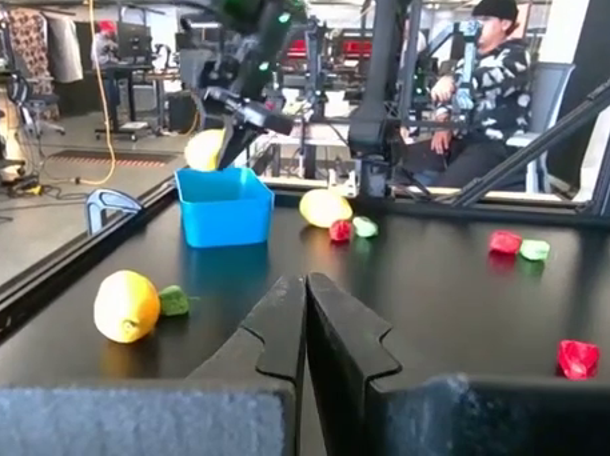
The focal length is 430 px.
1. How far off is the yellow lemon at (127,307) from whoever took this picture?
14.0 inches
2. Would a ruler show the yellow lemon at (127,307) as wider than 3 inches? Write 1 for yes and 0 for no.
0
